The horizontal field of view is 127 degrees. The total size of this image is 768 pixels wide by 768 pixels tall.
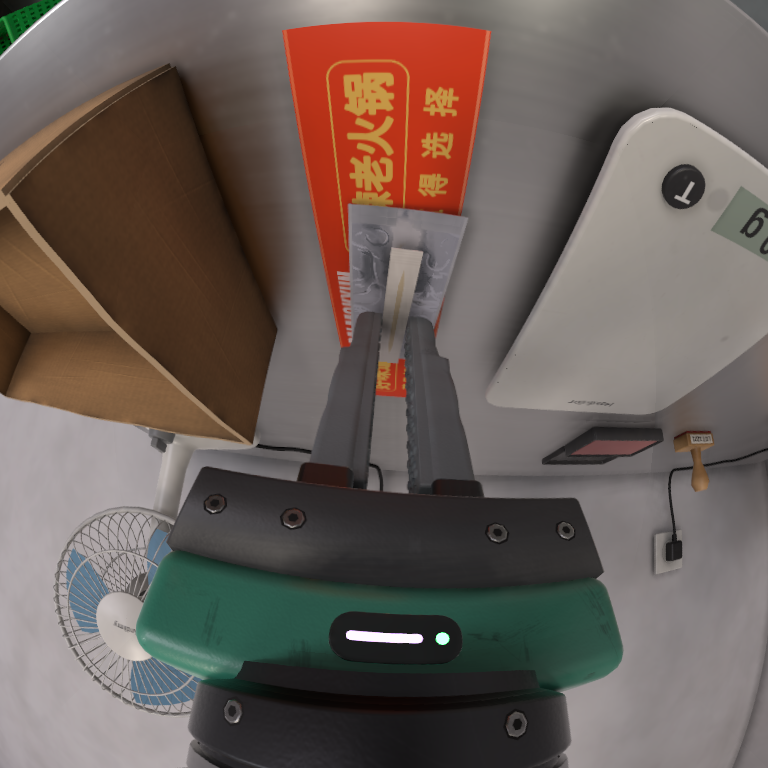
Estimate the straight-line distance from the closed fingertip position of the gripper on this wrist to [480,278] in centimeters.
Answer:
4.9

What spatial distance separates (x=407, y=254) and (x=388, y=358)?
0.266 feet

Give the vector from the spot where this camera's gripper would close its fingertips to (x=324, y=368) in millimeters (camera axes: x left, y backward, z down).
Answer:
(49, -87, 15)

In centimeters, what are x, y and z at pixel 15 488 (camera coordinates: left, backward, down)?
(100.0, -52.0, 28.4)

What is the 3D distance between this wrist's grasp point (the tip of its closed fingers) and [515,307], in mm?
66

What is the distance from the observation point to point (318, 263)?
0.15 metres

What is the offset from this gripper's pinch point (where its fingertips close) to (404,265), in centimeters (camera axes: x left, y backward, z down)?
(-0.3, 3.6, -2.0)

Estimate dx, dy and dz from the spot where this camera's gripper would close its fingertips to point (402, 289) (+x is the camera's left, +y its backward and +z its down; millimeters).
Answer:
(-3, 23, -14)

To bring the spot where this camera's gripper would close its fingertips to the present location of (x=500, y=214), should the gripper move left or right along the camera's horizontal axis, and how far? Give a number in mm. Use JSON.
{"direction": "right", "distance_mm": 41}

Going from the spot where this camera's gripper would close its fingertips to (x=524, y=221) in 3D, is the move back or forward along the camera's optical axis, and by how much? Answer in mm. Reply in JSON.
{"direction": "back", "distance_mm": 45}

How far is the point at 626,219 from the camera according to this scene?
0.296 ft

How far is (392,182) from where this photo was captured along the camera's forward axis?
108 mm

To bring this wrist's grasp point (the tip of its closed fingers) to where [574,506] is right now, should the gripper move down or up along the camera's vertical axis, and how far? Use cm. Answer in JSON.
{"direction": "down", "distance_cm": 5.2}

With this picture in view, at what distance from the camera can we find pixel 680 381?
7.20 inches

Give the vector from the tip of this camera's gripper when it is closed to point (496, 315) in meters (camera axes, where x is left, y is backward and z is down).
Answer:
(-0.056, -0.013, -0.011)

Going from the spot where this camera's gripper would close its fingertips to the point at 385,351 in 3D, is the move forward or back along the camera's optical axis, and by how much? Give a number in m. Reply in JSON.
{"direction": "forward", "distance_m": 0.025}

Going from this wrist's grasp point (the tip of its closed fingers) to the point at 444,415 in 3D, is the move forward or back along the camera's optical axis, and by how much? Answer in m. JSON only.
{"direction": "back", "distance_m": 0.065}

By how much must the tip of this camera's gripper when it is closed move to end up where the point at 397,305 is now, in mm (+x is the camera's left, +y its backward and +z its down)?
(-1, 13, -9)
